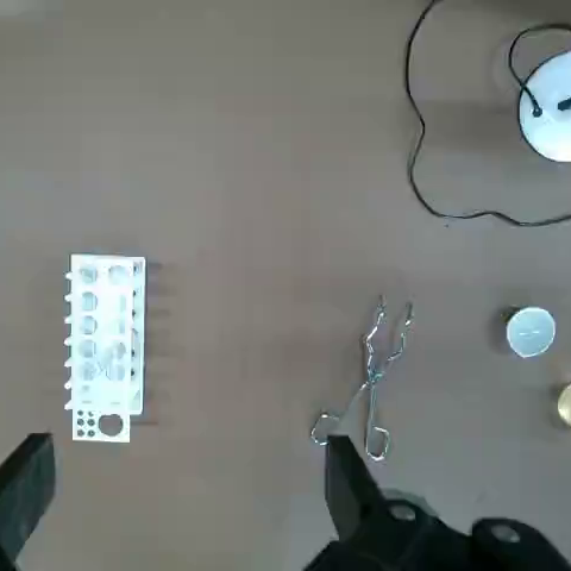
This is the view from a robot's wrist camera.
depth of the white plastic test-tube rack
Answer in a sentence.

The image puts the white plastic test-tube rack at a depth of 54.5 cm.

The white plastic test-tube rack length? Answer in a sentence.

At full length, the white plastic test-tube rack measures close to 22.2 cm.

